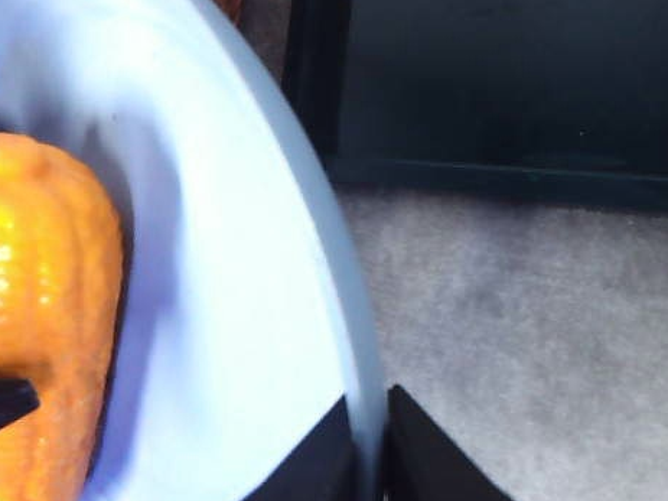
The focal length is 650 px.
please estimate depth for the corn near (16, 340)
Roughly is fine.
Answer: 6 inches
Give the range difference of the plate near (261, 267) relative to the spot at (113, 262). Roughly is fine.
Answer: -1 inch
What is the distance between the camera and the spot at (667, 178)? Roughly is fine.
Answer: 7 inches
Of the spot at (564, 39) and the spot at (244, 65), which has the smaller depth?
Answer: the spot at (244, 65)
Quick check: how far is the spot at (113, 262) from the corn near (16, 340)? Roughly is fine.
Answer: 1 inch
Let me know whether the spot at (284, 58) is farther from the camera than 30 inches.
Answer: no
